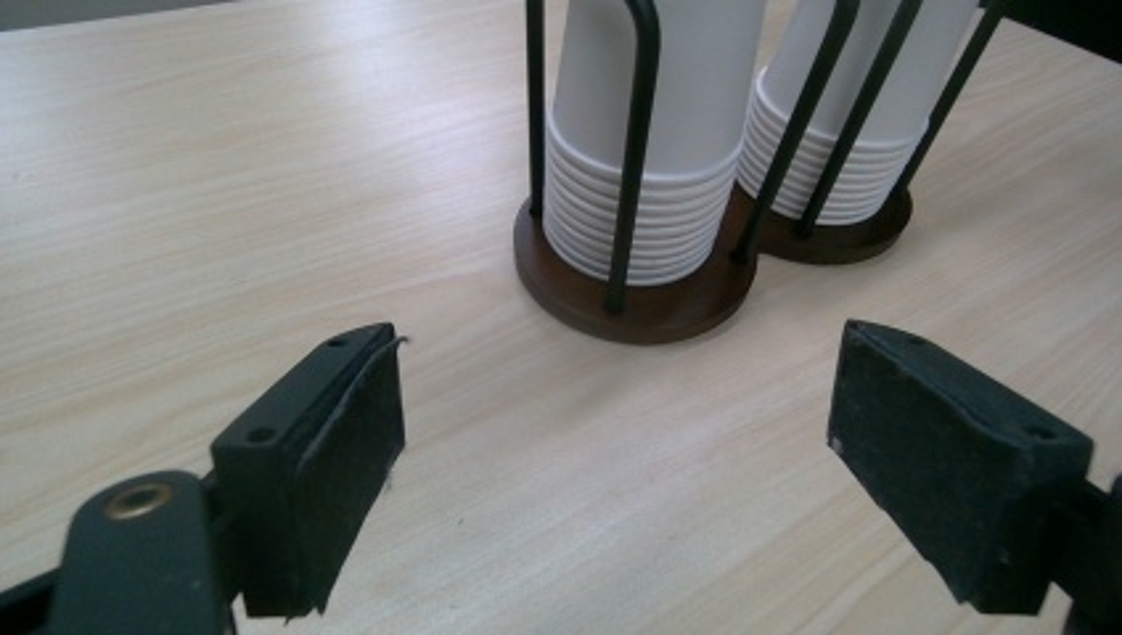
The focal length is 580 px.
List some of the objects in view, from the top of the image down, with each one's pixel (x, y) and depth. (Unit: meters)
- white paper cup: [707, 48]; 0.169 m
- white paper cup: [919, 75]; 0.219 m
- cup holder rack: [609, 308]; 0.222 m

